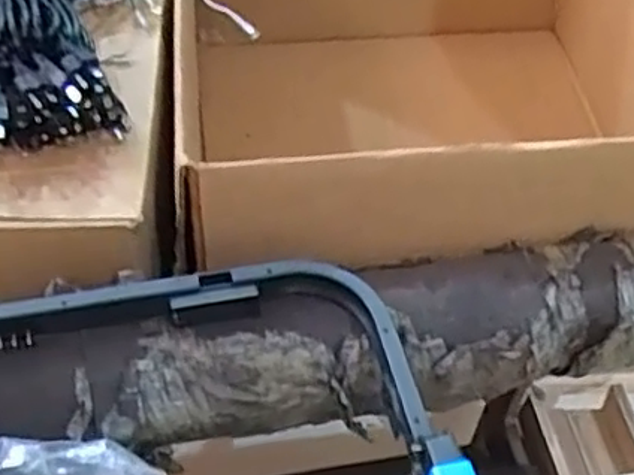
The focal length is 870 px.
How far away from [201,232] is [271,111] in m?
0.567

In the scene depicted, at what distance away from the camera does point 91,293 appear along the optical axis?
2.185 ft

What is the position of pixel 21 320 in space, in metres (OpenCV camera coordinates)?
(-0.226, 0.064, 0.655)

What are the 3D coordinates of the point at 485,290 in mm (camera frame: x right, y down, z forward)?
(141, 46, 733)

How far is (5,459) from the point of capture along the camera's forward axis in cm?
64.4

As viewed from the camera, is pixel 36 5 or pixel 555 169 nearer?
pixel 555 169

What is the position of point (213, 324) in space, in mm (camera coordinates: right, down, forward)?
(-84, 71, 695)

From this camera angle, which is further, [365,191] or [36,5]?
[36,5]

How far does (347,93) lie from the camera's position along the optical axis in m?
1.271

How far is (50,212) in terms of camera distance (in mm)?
701

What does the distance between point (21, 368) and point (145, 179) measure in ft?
0.597

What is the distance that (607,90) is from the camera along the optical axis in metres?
1.234

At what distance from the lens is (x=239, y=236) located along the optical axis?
28.98 inches

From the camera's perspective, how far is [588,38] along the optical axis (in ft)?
3.989

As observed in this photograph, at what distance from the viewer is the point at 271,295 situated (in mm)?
693

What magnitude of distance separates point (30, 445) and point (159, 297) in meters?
0.151

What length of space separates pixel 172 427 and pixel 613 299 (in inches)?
15.14

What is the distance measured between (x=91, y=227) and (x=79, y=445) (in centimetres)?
17.5

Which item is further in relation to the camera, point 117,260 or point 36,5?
point 36,5

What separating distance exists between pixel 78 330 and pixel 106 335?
0.022m

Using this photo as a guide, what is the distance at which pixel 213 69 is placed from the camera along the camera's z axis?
122.4cm
